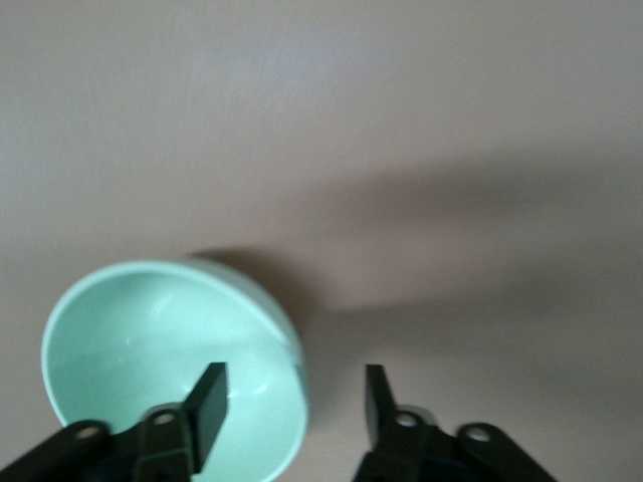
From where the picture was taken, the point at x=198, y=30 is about 190 millimetres away.
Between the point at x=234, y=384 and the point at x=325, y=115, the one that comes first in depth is the point at x=325, y=115.
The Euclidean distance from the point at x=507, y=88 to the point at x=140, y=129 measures 187 millimetres.
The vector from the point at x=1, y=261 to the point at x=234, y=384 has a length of 166 millimetres.
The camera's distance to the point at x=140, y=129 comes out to 207 millimetres.
